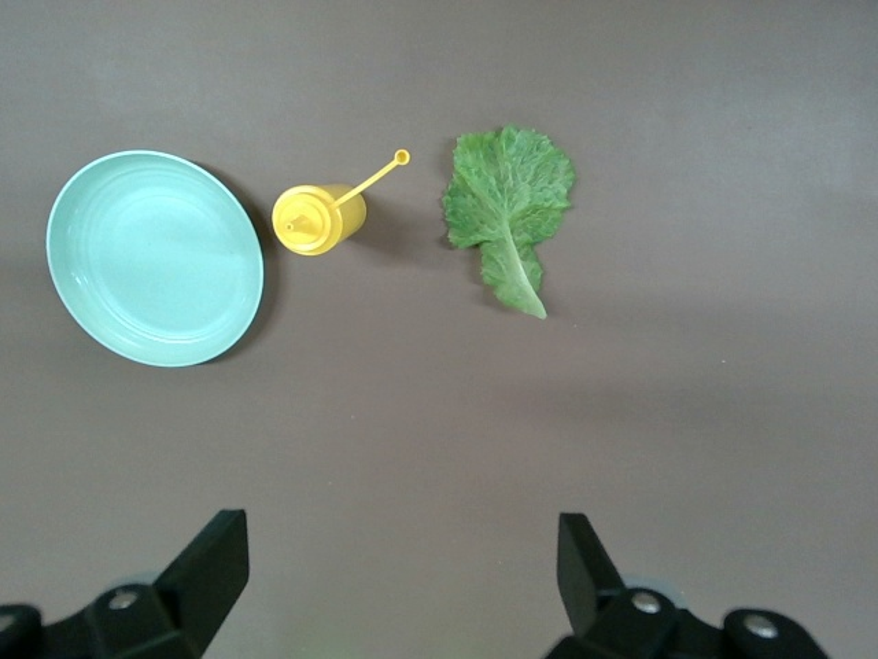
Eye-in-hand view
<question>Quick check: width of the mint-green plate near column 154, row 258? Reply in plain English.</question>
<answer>The estimated width of the mint-green plate near column 154, row 258 is 202 mm.</answer>
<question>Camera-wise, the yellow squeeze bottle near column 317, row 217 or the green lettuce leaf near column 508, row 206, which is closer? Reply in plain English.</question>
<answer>Of the two, the yellow squeeze bottle near column 317, row 217 and the green lettuce leaf near column 508, row 206, the one nearest the camera is the yellow squeeze bottle.</answer>
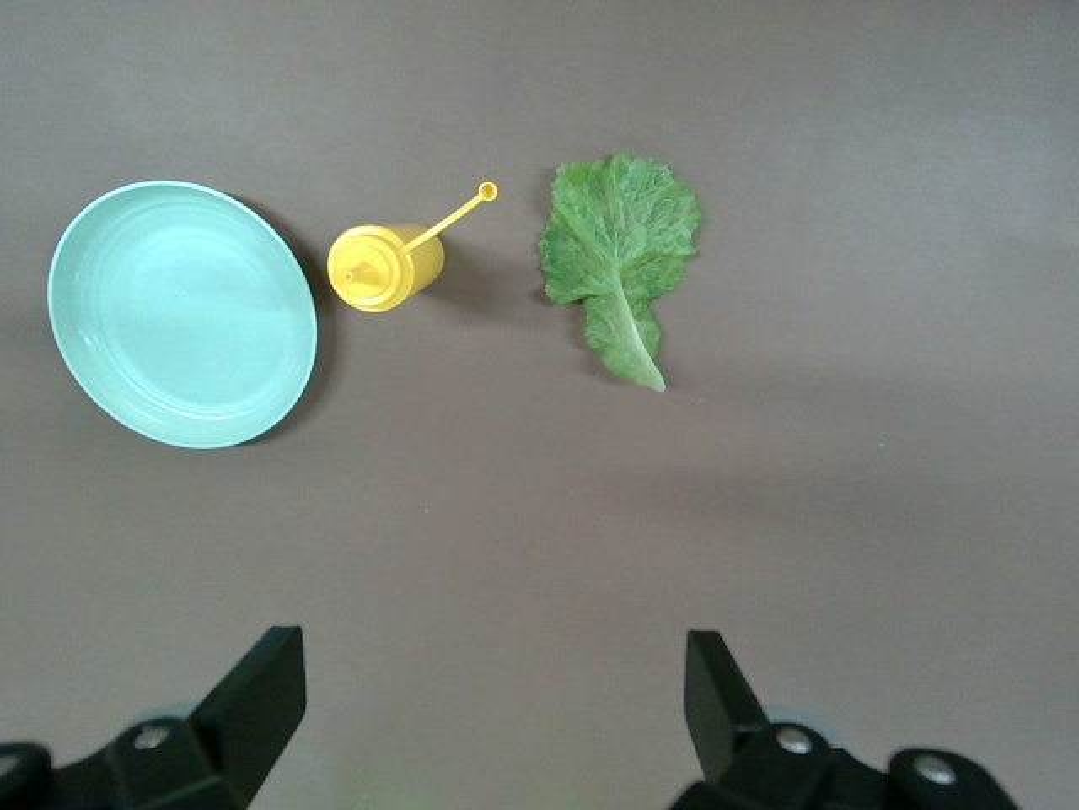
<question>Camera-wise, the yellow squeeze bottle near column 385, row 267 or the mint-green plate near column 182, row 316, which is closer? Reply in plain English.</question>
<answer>Of the two, the yellow squeeze bottle near column 385, row 267 and the mint-green plate near column 182, row 316, the one nearest the camera is the yellow squeeze bottle.</answer>
